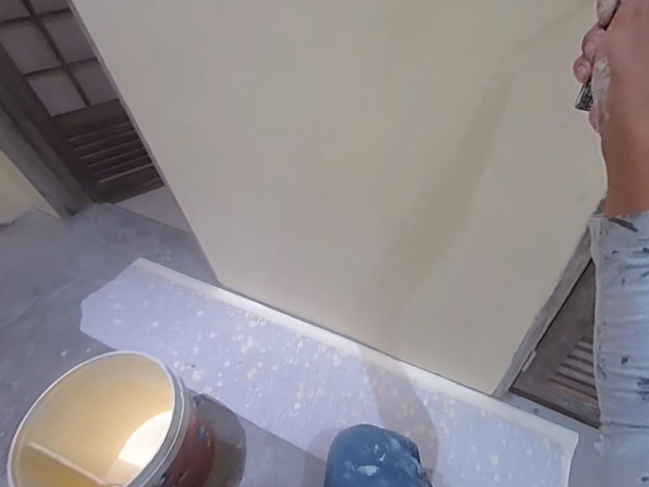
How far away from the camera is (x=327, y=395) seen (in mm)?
1012

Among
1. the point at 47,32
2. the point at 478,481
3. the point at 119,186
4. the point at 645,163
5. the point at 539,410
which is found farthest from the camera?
the point at 119,186

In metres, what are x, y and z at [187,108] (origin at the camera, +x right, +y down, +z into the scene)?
(-0.323, -0.317, 0.929)

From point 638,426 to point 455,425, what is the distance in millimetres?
728

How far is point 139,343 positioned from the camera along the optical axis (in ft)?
3.914

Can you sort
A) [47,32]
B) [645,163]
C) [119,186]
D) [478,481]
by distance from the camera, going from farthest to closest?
[119,186], [47,32], [478,481], [645,163]

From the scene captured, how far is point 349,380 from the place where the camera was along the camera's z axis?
103.3cm

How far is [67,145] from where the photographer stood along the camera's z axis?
154.8cm

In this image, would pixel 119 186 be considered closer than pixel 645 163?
No

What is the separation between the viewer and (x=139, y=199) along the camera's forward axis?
1724 mm

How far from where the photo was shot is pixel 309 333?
116.1cm

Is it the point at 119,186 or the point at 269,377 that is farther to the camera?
the point at 119,186

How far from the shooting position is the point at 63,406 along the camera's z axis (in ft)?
2.635

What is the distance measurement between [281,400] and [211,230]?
52.1 centimetres

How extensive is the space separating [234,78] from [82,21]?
0.293 meters

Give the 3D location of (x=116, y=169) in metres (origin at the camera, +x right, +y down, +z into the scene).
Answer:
(-0.884, -0.310, 1.682)

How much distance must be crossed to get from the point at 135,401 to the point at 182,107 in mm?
737

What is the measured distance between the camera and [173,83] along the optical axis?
885 mm

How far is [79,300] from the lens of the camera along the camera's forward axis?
138.5 centimetres

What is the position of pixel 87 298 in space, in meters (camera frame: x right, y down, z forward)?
(-0.836, 0.203, 1.379)

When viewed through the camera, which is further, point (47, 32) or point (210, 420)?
point (47, 32)

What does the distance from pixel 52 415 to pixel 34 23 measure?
120.5 centimetres

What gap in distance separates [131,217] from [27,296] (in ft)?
1.527
